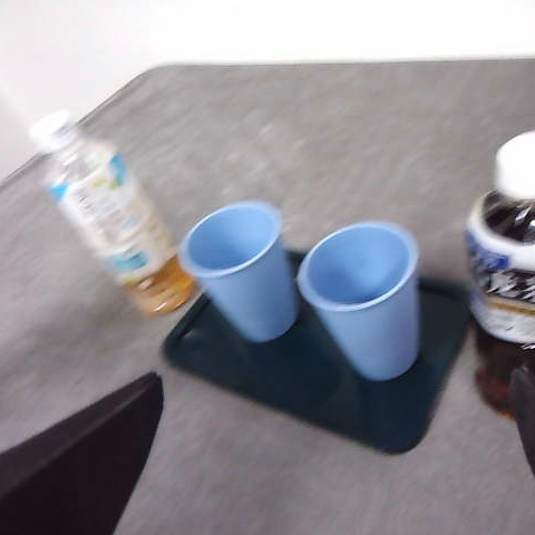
[INFO] the pale tea at pixel (110,229) horizontal side vs hand: left
[INFO] fingertip plane to the dark tea at pixel (528,273) (cm): 12.8
[INFO] remaining gripper advance to the pale tea at pixel (110,229) (cm): 32.9
[INFO] claw tip to the tray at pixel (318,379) distance (cm): 31.2
[INFO] the dark tea at pixel (528,273) L/R of the jaws: right
